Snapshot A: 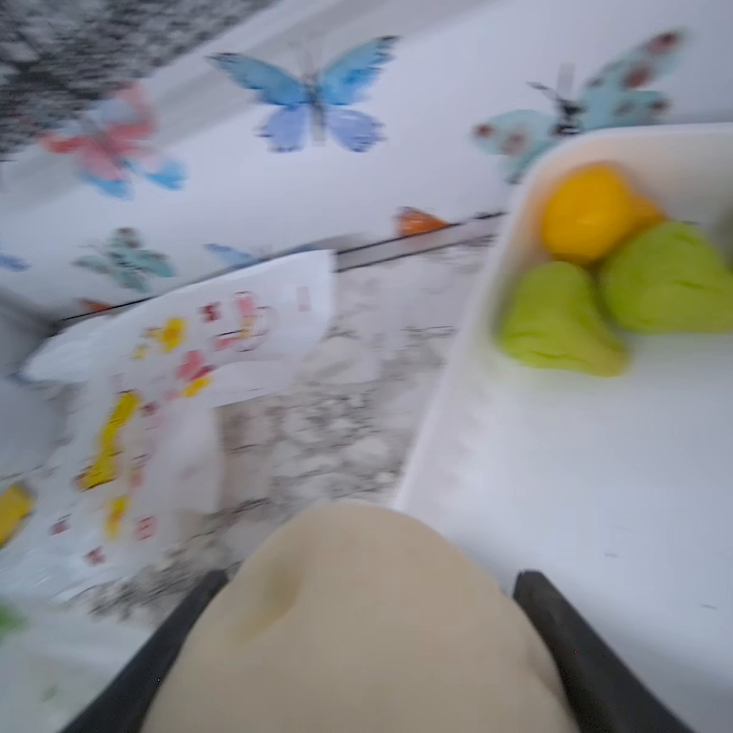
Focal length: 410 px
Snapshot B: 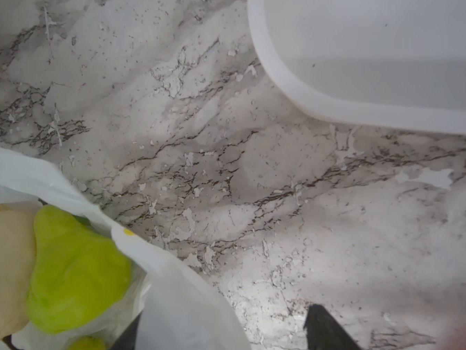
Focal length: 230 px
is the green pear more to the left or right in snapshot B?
Left
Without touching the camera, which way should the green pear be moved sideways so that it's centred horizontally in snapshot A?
Left
